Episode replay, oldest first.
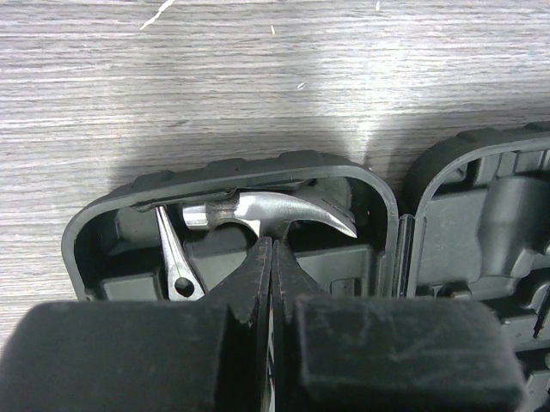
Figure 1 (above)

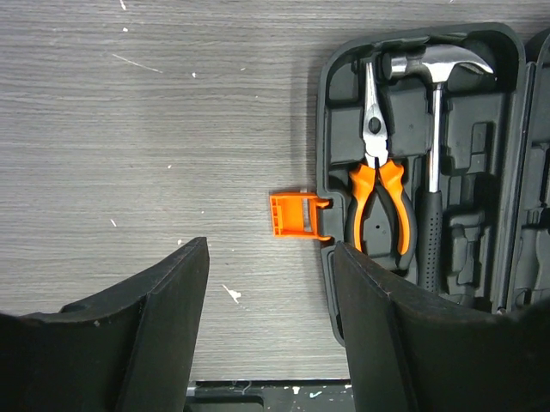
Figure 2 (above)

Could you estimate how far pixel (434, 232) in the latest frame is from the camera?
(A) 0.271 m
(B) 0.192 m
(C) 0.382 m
A
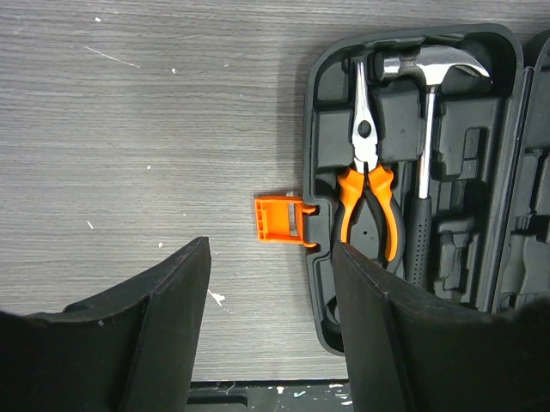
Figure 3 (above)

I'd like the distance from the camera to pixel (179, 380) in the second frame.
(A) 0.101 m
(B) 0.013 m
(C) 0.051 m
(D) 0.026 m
A
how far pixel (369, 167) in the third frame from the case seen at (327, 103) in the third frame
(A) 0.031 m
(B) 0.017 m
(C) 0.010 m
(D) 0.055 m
D
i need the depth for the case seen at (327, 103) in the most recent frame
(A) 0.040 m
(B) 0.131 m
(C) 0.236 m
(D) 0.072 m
C
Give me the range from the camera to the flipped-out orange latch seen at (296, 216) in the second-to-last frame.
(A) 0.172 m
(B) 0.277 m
B
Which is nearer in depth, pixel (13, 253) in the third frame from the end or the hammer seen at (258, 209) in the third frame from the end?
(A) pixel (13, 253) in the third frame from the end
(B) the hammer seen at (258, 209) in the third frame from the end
B
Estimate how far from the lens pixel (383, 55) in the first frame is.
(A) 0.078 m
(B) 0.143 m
B
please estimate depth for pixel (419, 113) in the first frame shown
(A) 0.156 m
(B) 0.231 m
A
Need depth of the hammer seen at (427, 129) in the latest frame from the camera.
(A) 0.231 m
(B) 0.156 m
A
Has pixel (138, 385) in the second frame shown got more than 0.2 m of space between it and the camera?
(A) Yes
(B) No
B
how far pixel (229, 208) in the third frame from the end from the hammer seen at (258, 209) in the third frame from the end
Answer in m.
0.012 m
